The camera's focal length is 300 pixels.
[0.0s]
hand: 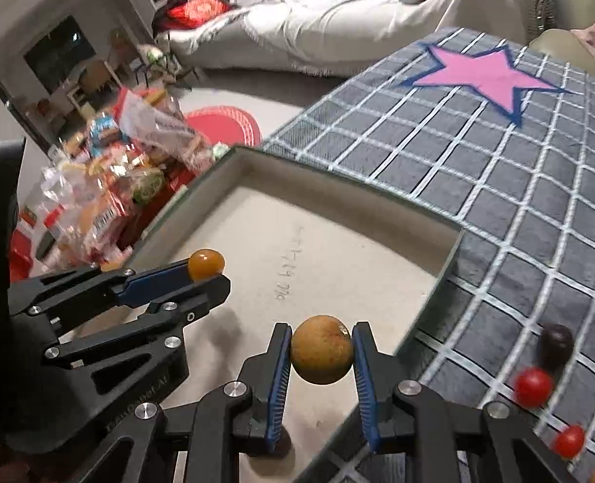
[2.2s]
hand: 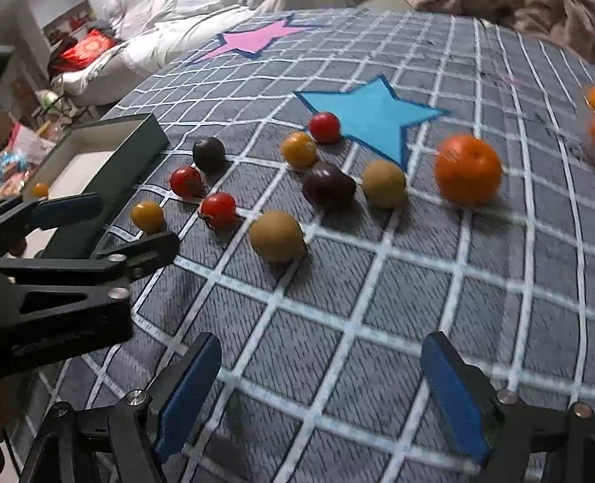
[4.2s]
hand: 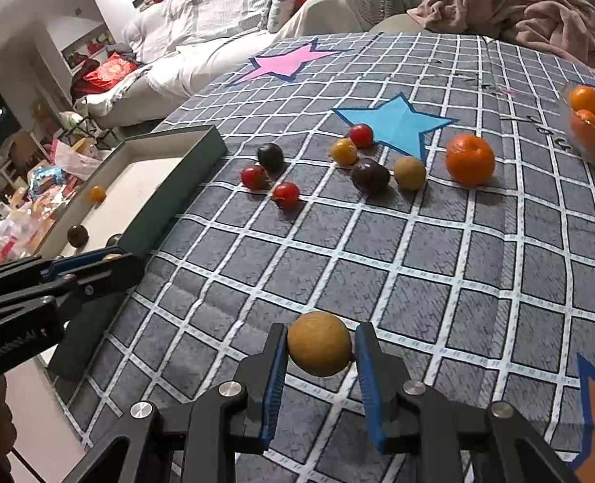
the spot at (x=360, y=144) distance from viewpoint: 25.0 centimeters.
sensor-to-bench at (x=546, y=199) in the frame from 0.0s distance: 16.9 centimeters.
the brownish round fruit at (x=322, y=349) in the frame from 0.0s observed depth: 10.3 centimeters.
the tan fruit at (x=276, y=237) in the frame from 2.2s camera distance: 13.8 centimeters.
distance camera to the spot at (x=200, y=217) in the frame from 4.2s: 25.6 centimeters.
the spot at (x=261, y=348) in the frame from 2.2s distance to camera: 12.9 centimeters.
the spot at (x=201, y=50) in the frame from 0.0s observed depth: 176.2 centimeters.
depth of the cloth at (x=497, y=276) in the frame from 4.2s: 14.8 centimeters.
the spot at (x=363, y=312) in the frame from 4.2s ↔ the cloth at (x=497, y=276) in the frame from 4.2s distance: 8.6 centimeters.
